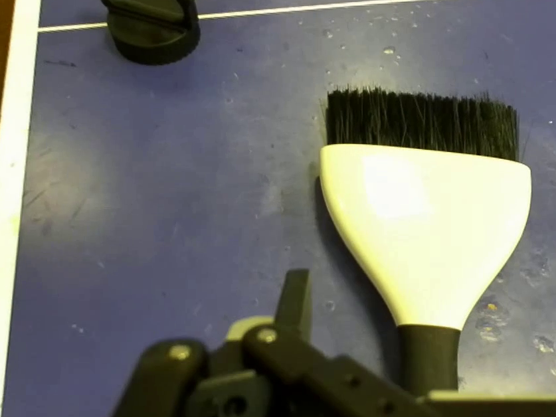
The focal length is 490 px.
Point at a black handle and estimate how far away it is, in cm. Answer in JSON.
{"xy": [428, 342], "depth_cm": 26.8}
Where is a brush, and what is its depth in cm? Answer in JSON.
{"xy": [426, 178], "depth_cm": 31.9}
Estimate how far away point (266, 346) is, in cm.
11.0
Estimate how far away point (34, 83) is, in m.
0.366
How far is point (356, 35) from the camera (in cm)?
41.7
